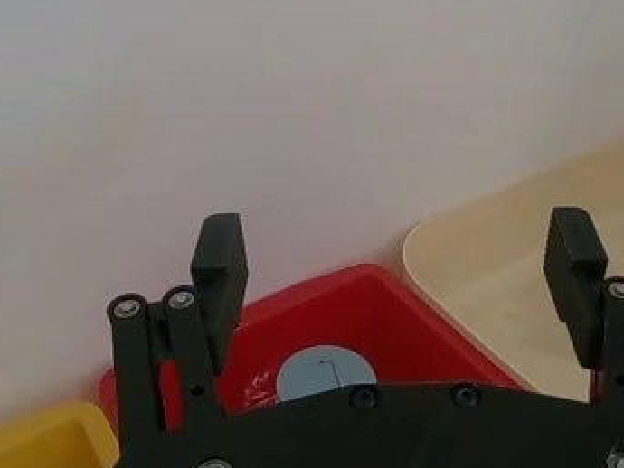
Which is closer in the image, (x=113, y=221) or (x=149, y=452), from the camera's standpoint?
(x=149, y=452)

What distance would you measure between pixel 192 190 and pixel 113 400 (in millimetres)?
115

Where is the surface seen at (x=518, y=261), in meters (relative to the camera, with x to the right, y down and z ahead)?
(0.168, 0.022, 0.571)

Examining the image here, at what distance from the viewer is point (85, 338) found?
0.377 m

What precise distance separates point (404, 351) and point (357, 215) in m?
0.089

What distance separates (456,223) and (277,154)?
178 mm

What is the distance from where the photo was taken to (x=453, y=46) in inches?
16.66

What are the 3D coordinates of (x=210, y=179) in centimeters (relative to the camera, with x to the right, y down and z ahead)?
(-5.1, -2.9, 37.2)

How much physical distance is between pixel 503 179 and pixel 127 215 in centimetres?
29.5

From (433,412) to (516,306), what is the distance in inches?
17.95

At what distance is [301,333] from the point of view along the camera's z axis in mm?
443

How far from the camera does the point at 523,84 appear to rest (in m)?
0.483

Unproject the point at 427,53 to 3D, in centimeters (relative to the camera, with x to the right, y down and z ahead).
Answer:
(6.9, -10.8, 41.4)

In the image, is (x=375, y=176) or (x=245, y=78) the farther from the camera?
(x=375, y=176)

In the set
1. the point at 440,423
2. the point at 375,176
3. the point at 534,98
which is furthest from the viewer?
the point at 534,98

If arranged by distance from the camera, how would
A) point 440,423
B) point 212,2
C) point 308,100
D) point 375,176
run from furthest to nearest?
1. point 375,176
2. point 308,100
3. point 212,2
4. point 440,423

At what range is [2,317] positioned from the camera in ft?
1.127

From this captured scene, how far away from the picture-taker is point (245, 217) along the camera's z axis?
0.399 m

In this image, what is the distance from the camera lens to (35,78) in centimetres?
29.5

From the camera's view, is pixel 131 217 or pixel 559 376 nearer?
pixel 131 217

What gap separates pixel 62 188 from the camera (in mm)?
327

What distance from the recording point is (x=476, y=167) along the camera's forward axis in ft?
1.641

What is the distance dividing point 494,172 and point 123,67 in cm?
29.9
